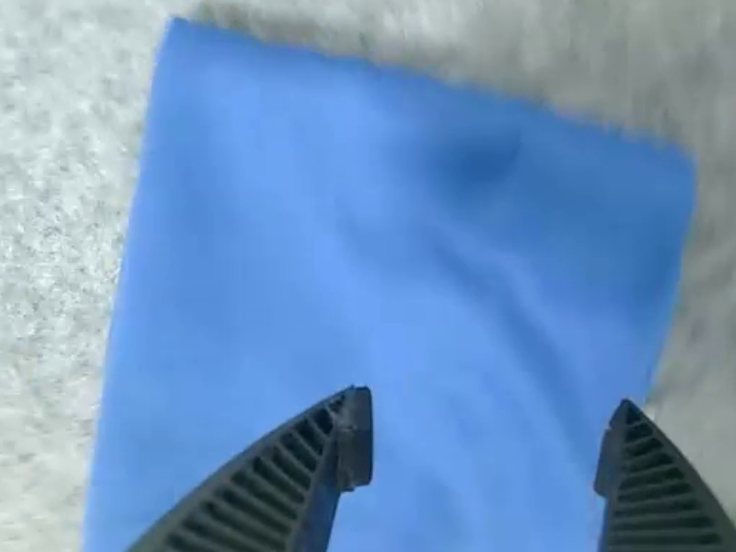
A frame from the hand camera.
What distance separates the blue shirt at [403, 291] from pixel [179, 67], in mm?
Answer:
92 millimeters
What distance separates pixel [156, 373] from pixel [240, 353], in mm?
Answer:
29 millimeters
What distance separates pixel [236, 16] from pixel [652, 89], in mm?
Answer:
118 millimeters
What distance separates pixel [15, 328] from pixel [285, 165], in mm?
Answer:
106 millimeters
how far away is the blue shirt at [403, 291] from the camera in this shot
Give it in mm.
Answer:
191 millimeters
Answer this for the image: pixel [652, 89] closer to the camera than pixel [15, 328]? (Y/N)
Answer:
Y
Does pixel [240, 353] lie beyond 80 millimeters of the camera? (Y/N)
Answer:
Y
